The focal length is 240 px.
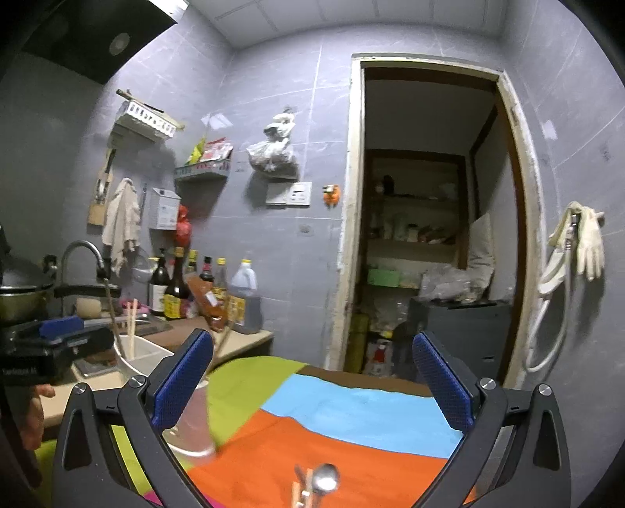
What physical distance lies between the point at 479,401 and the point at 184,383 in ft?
0.364

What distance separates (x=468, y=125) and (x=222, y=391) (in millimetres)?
2066

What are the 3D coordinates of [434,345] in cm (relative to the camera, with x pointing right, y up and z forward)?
(5.5, -3.7, 9.2)

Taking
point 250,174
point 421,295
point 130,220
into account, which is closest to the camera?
point 130,220

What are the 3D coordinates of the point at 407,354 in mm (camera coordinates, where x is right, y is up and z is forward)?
(598, -570, 1311)

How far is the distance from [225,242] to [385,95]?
4.721 ft

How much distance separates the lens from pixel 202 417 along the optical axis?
213 mm

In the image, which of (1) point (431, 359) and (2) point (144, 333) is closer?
(1) point (431, 359)

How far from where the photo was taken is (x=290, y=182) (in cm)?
83.8

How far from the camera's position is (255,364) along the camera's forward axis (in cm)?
53.4

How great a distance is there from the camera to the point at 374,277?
185.0 cm

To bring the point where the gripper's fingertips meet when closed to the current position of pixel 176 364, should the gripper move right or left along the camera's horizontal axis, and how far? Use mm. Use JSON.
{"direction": "left", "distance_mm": 54}

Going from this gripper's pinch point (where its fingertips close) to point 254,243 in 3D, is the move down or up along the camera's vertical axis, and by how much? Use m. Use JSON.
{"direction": "up", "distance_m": 0.102}

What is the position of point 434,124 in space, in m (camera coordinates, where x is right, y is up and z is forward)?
(0.990, 1.080, 1.493)

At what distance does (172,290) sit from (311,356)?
0.542m

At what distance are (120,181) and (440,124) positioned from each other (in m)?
2.070

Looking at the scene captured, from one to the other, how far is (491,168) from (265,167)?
4.800ft

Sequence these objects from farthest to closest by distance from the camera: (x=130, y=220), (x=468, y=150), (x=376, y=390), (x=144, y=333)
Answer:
(x=468, y=150) → (x=130, y=220) → (x=144, y=333) → (x=376, y=390)

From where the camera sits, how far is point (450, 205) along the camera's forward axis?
5.864ft

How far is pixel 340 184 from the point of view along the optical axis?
0.794 metres

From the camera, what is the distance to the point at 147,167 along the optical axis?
0.763m

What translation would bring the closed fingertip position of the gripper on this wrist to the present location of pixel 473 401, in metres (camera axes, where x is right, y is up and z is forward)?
(0.054, -0.011, -0.073)

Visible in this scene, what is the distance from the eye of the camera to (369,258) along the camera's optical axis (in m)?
2.051

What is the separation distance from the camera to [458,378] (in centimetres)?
6.9

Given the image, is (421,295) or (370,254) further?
(370,254)

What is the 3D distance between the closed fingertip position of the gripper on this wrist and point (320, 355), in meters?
0.719

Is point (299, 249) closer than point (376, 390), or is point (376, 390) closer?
point (376, 390)
